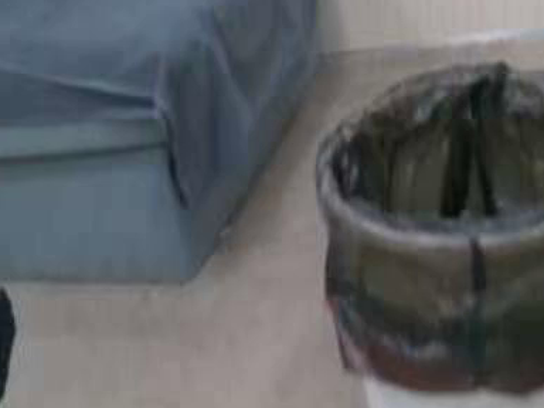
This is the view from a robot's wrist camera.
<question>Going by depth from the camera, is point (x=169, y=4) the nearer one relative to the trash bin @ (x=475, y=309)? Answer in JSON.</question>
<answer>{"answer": false}</answer>
